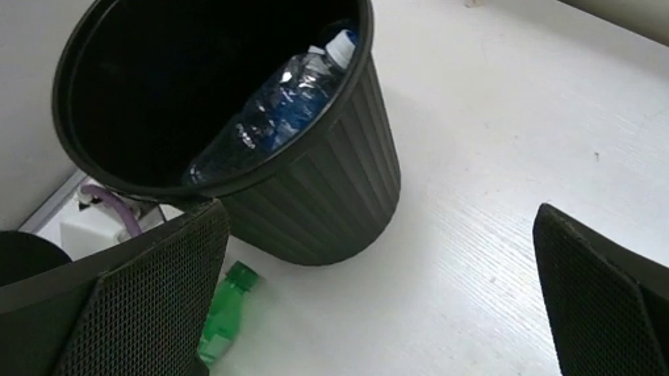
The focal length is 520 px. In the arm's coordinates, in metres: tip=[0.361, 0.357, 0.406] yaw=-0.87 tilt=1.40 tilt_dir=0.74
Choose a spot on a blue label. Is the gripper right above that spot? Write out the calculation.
Blue label: at (275, 108)
Where the gripper would land: (469, 371)
Offset right in the image ≈ -0.134 m
Offset up in the image ≈ 0.180 m
Image right, in the arm's axes = (cos(yaw), sin(yaw)) = (cos(-0.87), sin(-0.87)) = (0.645, -0.764)
Image up, in the arm's axes = (-sin(yaw), cos(yaw)) = (0.764, 0.645)
Move = offset right × image right + offset up × image up = -0.134 × (0.645, -0.764) + 0.180 × (0.764, 0.645) = (0.051, 0.218) m
Target = tip + move = (0.361, 0.357) + (0.051, 0.218) = (0.412, 0.575) m
Distance to move = √(0.051² + 0.218²) = 0.224 m
Lined up (within 0.02 m)? 0.224 ≥ 0.02, so no
